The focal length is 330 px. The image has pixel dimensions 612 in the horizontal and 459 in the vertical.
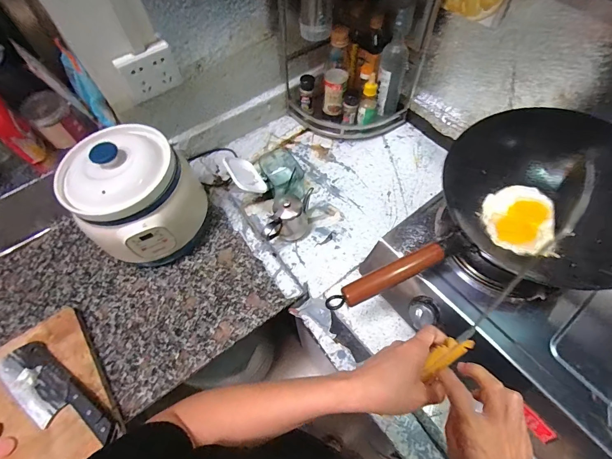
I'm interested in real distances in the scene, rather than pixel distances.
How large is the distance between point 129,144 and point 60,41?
0.865ft

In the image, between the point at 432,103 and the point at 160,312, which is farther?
the point at 432,103

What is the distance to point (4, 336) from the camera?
25.45 inches

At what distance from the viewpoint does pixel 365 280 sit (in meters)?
0.449

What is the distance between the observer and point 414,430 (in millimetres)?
551

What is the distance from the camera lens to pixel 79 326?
0.627m

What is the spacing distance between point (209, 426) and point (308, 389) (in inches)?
4.10

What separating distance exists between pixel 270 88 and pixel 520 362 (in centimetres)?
80.6

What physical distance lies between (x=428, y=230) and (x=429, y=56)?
1.468 feet

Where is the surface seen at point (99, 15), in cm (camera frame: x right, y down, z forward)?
(-34.3, -35.5, 54.3)

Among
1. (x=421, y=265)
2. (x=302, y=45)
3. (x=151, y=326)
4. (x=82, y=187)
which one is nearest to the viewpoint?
(x=421, y=265)

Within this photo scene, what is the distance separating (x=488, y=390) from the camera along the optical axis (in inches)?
11.33

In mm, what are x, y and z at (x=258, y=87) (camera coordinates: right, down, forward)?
(-123, -366, 844)

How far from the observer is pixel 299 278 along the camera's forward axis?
2.286ft

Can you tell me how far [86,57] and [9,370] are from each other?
573 millimetres

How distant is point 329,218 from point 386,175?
19.4 centimetres

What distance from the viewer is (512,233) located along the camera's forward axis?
0.552 metres

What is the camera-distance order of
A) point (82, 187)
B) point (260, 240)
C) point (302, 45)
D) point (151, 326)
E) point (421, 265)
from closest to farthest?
point (421, 265) → point (82, 187) → point (151, 326) → point (260, 240) → point (302, 45)

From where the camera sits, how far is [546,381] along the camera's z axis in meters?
0.501

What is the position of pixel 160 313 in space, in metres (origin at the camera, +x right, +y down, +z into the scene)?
(-0.293, 0.168, 0.657)

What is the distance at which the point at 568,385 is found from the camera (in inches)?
19.13

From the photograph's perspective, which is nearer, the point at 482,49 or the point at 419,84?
the point at 482,49

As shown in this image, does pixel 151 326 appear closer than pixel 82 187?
No
